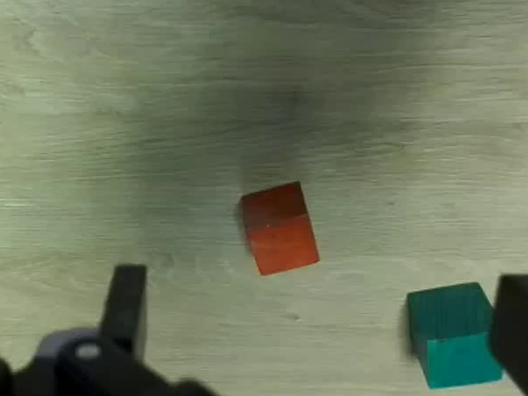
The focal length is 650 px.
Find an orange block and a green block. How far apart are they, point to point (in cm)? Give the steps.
Orange block: at (280, 230), depth ≈ 41.4 cm
Green block: at (455, 337), depth ≈ 43.3 cm
Gap in the image plane ≈ 13.9 cm
Depth gap = 43.3 - 41.4 = 1.9 cm
Straight-line distance = sqrt(gap in the image plane^2 + depth gap^2) = sqrt(13.9^2 + 1.9^2) = 14.0 cm
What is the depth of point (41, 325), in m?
0.487
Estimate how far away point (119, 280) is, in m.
0.147
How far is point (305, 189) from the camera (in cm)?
42.0
